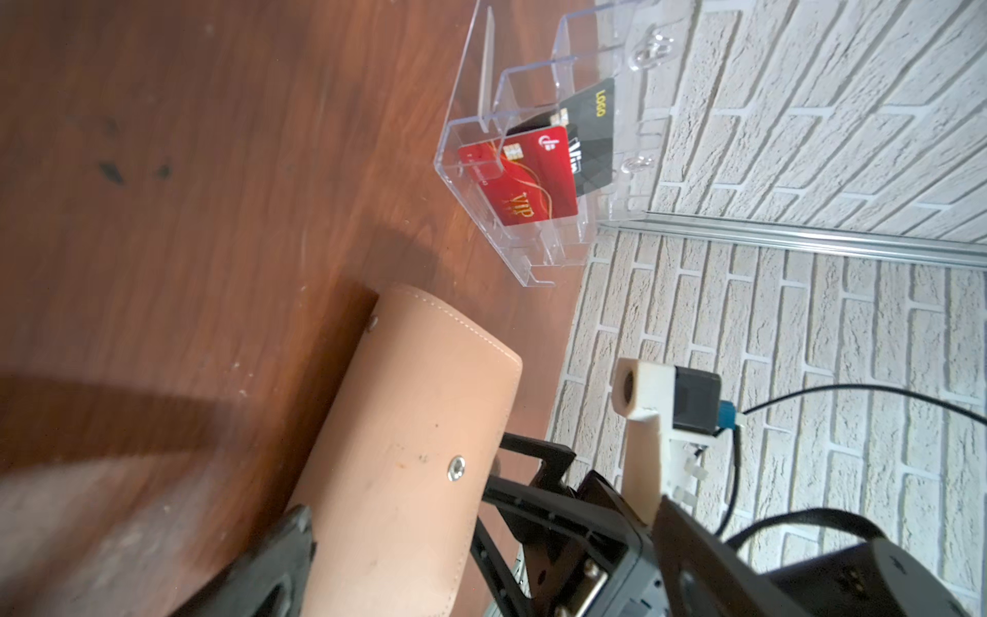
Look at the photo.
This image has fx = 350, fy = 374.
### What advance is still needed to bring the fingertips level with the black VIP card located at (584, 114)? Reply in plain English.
I'd say 5.2 inches.

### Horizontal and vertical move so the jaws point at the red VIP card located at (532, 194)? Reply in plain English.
It needs 1.2 inches to the right and 2.2 inches up.

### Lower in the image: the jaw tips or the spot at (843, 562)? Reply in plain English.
In the image, the spot at (843, 562) appears lower than the jaw tips.

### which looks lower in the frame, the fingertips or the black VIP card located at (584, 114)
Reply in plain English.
In the frame, the fingertips appear lower than the black VIP card located at (584, 114).

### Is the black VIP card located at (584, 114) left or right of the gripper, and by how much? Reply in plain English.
1.9 inches to the right.

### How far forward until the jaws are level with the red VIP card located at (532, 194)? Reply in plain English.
About 6.1 inches along the axis.

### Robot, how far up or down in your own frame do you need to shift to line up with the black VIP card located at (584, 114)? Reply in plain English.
Just 3.7 inches up.

